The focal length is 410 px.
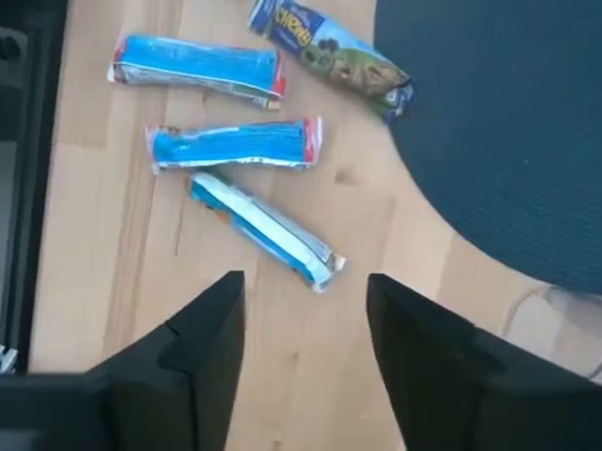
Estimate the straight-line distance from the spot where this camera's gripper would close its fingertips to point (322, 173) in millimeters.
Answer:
214

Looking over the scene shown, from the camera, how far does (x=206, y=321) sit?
0.071m

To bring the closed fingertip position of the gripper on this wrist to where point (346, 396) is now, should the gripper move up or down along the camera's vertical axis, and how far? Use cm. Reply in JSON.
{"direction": "down", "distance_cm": 12.2}

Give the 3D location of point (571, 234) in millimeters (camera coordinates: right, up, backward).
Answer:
(199, -7, -313)

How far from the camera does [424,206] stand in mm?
315

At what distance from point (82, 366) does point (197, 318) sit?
1.111ft

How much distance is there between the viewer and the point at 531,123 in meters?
0.304

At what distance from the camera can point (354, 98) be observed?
0.307m

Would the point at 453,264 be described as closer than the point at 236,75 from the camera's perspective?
No

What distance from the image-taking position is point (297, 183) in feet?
1.038

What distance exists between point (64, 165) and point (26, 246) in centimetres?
7.7

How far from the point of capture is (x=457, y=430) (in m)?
0.066

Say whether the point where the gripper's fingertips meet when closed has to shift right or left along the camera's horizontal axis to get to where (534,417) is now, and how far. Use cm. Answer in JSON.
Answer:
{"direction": "right", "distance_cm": 2.6}

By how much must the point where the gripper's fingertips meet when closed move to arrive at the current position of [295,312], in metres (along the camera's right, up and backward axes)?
(-0.007, -0.052, -0.218)

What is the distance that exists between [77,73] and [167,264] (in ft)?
0.567

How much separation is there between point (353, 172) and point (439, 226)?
0.254 feet

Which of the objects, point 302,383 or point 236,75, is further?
point 302,383

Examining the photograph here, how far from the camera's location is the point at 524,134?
30.5cm

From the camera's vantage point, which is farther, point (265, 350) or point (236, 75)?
point (265, 350)

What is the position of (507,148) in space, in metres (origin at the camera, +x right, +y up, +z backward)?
(0.150, 0.056, -0.307)

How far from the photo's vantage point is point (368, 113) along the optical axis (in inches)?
12.13

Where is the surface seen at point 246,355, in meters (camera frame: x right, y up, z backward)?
(-0.046, -0.108, -0.333)

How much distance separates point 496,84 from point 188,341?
311 mm

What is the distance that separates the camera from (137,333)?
13.21 inches

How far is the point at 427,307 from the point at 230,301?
0.040 m
